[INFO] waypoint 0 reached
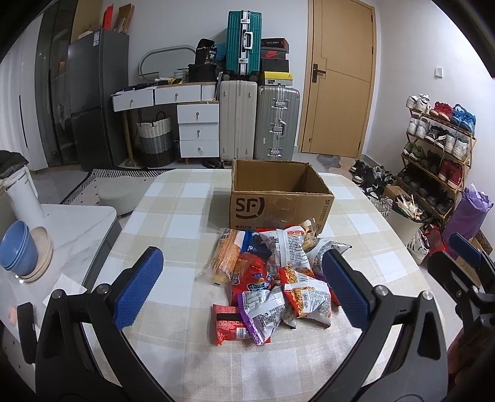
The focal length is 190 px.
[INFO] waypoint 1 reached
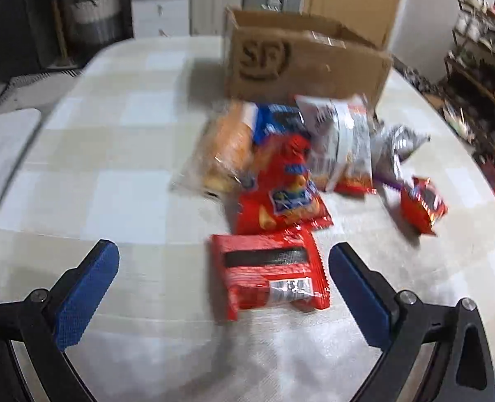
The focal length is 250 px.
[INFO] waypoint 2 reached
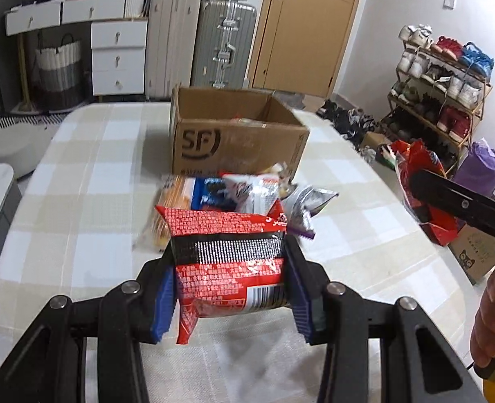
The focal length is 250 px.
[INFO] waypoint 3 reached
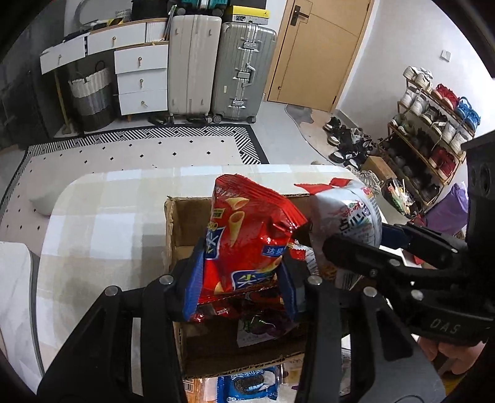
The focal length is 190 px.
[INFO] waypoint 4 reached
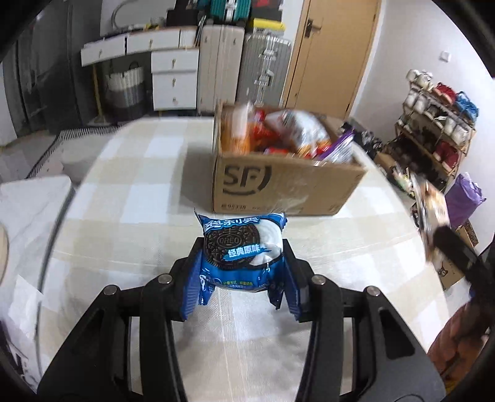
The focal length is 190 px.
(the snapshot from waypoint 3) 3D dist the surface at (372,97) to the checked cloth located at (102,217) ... 283.2 cm.
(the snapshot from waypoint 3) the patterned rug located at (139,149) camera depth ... 115.2 cm.
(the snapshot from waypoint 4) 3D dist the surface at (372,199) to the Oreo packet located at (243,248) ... 42.4 cm.
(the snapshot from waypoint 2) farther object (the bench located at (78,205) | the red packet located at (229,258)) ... The bench.
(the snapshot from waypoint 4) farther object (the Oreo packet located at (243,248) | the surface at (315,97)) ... The surface at (315,97).
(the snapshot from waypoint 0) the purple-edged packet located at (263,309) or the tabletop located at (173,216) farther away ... The tabletop.
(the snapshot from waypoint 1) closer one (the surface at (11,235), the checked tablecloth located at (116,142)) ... The surface at (11,235).
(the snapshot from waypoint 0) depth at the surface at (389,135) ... 209.6 cm.
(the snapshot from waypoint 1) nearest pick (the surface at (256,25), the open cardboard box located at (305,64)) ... The open cardboard box located at (305,64).
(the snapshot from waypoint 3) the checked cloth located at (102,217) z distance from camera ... 26.1 cm.
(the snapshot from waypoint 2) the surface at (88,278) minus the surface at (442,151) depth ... -128.3 cm.
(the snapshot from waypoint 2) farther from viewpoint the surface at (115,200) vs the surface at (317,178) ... The surface at (317,178).
